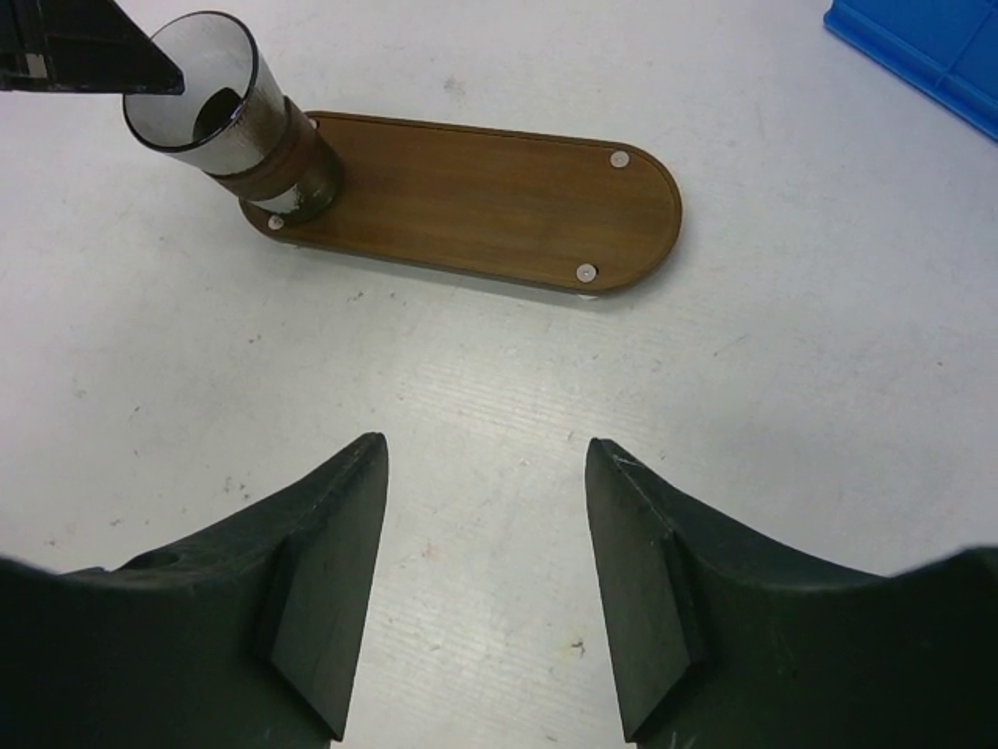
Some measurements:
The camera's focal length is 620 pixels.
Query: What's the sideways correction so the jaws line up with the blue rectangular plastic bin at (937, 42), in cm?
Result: right: 25.6 cm
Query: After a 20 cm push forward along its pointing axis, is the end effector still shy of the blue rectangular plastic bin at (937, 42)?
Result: yes
